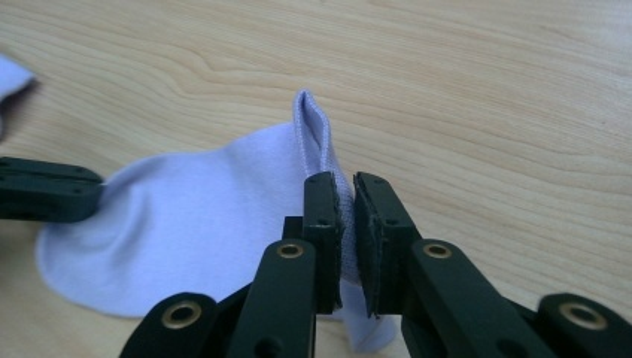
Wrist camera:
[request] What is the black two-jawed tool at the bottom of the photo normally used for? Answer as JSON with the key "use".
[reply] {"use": "gripping and holding objects"}
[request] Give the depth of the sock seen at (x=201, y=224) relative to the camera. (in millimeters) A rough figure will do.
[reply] 155
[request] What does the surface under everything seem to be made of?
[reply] Wood or wood-look material
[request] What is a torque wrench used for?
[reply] A torque wrench is used to tighten a bolt or nut to a set torque.
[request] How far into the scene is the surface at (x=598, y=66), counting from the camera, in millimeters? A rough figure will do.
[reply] 180
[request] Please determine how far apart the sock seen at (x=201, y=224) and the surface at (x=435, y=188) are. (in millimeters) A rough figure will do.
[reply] 113
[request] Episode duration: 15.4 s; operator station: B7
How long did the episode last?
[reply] The episode lasted 15.4 s.
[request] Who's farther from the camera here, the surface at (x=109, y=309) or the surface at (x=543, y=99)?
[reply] surface at (x=543, y=99)
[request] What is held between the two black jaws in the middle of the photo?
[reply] Light purple fabric
